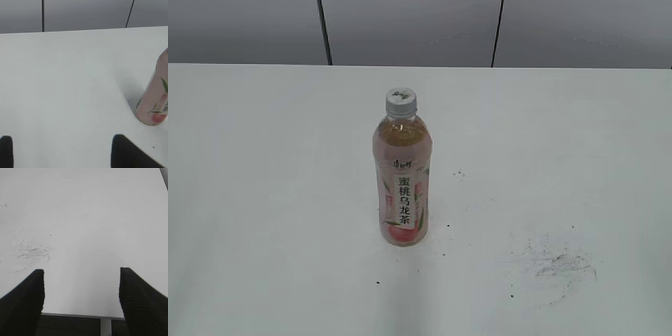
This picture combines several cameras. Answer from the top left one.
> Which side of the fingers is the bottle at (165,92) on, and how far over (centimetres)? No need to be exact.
Right: 20 centimetres.
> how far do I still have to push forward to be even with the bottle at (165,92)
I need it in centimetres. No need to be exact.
About 27 centimetres.
